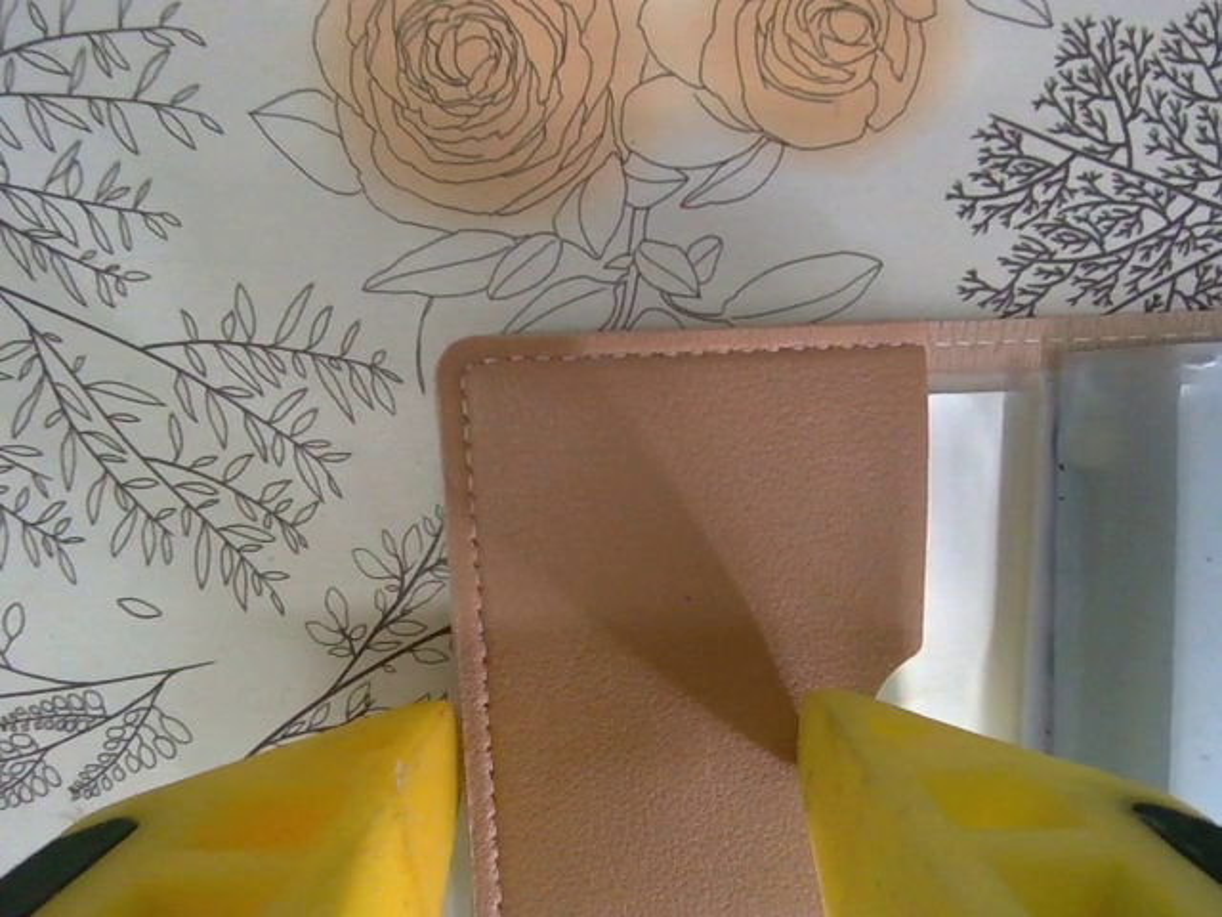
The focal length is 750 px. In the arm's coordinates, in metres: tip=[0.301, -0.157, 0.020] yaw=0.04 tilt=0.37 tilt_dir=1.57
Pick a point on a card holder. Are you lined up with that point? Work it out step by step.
Card holder: at (684, 514)
Going straight down, the gripper lands at: (631, 731)
Gap right in the picture ≈ 0.007 m
Gap up in the picture ≈ 0.027 m
Picture right, in the arm's axes = (cos(yaw), sin(yaw)) = (cos(0.04), sin(0.04)) = (0.999, 0.040)
Picture up, in the arm's axes = (-sin(yaw), cos(yaw)) = (-0.040, 0.999)
Move = gap right × picture right + gap up × picture up = 0.007 × (0.999, 0.040) + 0.027 × (-0.040, 0.999) = (0.006, 0.027) m
Goal = tip + move = (0.301, -0.157) + (0.006, 0.027) = (0.307, -0.130) m
Distance to move = √(0.006² + 0.027²) = 0.028 m
Lined up (within 0.02 m)? 0.028 ≥ 0.02, so no
